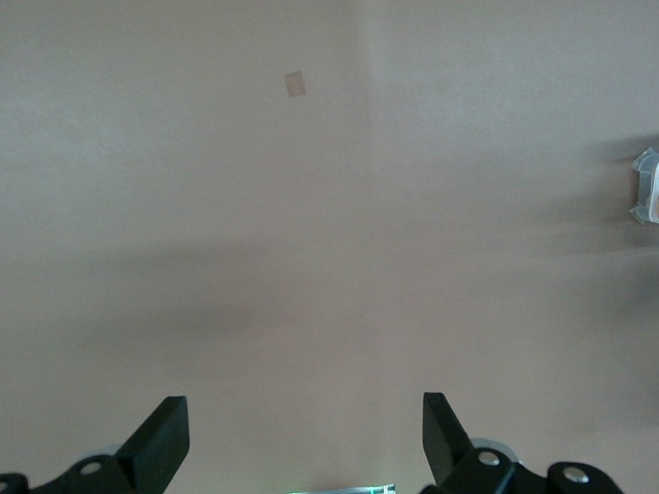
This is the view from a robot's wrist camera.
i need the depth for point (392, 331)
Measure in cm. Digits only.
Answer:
60.1
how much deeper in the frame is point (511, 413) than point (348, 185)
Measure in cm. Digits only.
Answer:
8.5
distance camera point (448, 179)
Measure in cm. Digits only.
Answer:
55.6
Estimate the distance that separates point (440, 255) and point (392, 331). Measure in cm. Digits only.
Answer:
13.4
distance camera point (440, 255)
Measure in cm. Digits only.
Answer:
57.9
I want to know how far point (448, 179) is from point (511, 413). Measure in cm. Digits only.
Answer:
39.1
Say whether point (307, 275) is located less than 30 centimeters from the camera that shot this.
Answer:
no
